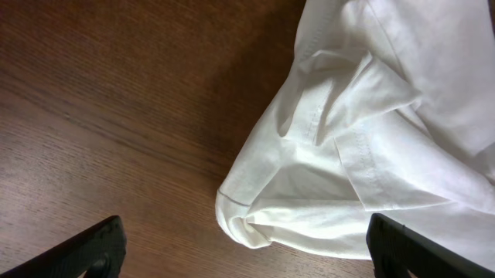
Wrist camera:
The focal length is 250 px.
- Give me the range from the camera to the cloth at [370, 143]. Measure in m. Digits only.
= 0.167
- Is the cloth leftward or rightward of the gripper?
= right
